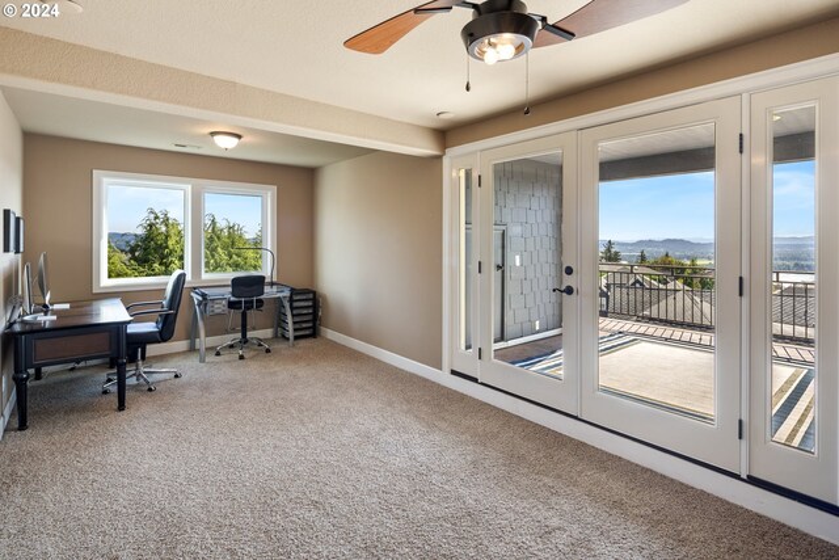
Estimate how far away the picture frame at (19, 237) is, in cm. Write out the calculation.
Edge pixels: (19, 215), (18, 254)
Actual size: about 30.8 cm
Size in the image = sqrt((19 - 18)^2 + (254 - 215)^2) = 39 px
Focal length: about 440 px
Depth = focal length * actual size / size in the image = 440 * 30.8 / 39 = 347.5 cm
